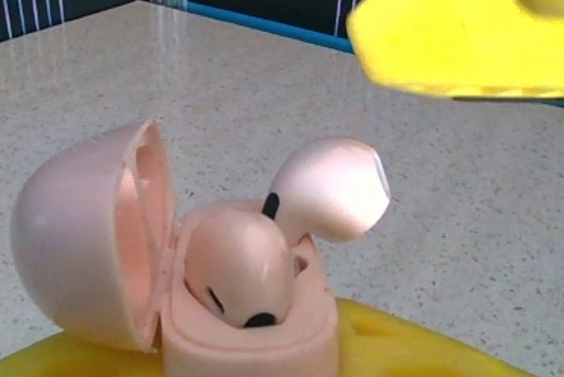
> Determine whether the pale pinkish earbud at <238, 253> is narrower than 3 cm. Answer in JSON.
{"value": true}
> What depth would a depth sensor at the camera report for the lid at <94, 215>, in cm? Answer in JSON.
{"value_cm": 6}
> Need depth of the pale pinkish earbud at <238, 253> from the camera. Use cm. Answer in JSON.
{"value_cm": 6}
